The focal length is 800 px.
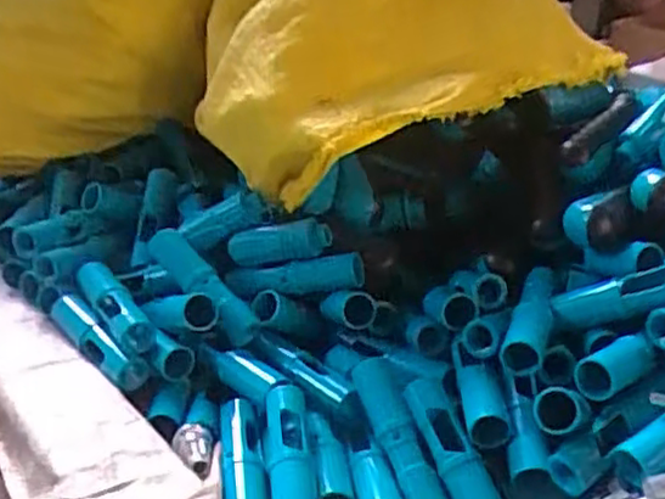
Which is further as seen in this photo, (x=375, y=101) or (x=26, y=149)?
(x=26, y=149)

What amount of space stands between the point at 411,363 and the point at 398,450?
9.1 cm

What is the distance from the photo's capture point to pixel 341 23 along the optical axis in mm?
607

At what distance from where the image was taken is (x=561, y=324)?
0.607m

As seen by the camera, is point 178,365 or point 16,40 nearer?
point 178,365

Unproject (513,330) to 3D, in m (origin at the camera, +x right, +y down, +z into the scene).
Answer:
(0.132, 0.059, 0.574)

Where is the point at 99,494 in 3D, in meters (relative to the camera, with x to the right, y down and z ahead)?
(-0.150, 0.158, 0.520)

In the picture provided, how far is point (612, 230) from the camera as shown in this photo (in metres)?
0.610

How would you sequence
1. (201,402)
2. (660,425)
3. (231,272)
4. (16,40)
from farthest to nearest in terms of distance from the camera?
(16,40) → (231,272) → (201,402) → (660,425)

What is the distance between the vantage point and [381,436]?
57.5 centimetres

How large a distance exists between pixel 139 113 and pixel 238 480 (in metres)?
0.491

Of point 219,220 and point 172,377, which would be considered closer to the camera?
point 172,377

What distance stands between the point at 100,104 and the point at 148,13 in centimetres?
12.3

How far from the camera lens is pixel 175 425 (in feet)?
2.001

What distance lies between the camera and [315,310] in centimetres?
68.8

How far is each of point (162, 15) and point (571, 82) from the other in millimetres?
399

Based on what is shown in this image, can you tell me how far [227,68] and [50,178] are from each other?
28.7 cm

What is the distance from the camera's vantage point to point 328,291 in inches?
26.75

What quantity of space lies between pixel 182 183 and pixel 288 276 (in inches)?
8.74

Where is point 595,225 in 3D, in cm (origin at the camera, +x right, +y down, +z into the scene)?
(20.4, -1.8, 61.0)

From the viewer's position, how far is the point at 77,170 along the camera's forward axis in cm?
86.9

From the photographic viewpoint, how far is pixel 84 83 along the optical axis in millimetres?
834

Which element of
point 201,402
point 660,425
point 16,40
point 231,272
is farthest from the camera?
point 16,40
